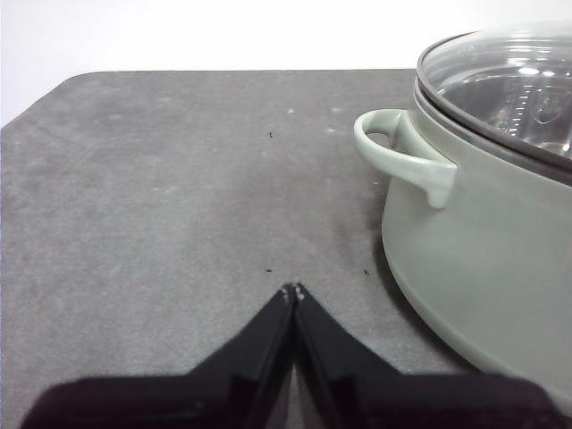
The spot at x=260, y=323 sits 10.1 cm from the camera.
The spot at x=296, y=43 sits 71.0 cm from the camera.
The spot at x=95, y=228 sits 34.8 cm from the camera.
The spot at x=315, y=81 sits 67.5 cm from the camera.
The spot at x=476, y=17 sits 69.9 cm from the camera.
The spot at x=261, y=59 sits 72.2 cm from the camera.
